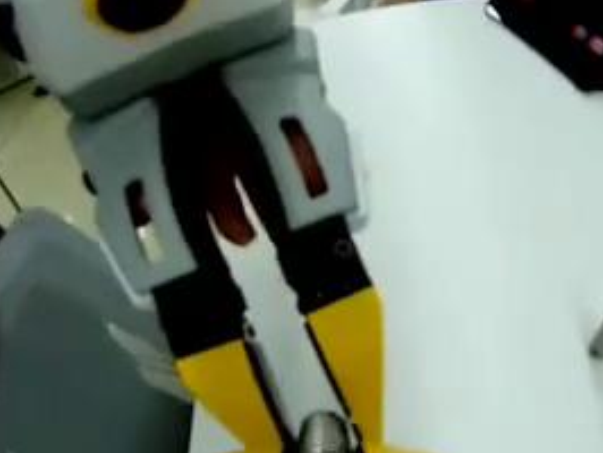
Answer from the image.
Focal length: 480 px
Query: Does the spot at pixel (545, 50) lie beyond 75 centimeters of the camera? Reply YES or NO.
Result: NO
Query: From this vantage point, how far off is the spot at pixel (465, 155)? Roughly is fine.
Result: 0.40 meters
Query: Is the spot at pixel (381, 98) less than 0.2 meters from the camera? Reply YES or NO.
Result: NO
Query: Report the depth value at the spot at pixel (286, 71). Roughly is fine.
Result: 0.14 meters
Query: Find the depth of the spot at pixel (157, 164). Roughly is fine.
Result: 0.14 meters
